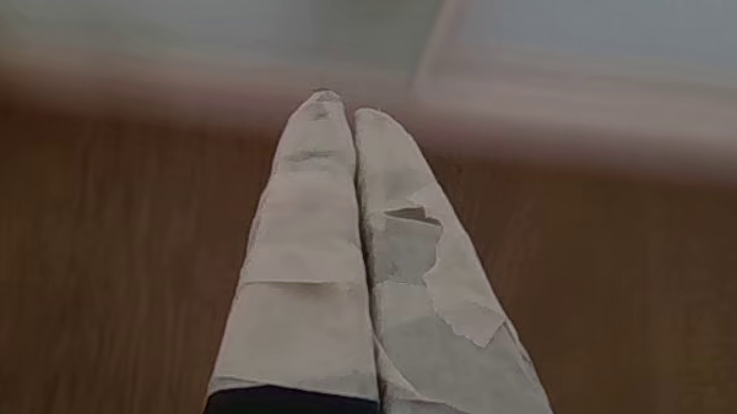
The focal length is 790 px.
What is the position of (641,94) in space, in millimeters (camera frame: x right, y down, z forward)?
(230, -96, 699)

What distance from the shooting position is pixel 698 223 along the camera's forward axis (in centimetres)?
85.9

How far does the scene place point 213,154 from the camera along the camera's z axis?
0.78 metres

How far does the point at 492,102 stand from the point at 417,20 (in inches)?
5.58

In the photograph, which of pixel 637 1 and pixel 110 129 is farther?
pixel 110 129

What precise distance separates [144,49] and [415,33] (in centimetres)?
24.3

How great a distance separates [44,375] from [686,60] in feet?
1.97

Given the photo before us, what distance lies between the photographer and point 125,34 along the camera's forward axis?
666mm

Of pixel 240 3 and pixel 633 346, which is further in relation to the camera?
pixel 633 346

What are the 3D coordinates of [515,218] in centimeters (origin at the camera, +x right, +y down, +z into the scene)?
(14.5, 1.1, 81.8)

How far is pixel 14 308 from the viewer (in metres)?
0.69

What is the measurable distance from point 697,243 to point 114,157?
60.0 centimetres

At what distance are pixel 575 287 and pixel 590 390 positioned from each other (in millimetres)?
99

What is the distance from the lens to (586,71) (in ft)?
2.19

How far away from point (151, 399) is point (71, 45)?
33.0cm

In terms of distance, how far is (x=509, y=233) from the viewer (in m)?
0.81

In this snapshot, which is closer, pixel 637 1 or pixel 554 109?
pixel 637 1

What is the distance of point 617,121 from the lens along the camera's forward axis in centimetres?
74.8

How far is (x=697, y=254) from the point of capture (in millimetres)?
849

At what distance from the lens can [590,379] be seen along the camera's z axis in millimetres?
785

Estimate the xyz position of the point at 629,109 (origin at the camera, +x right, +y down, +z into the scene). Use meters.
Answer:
(0.228, -0.087, 0.724)
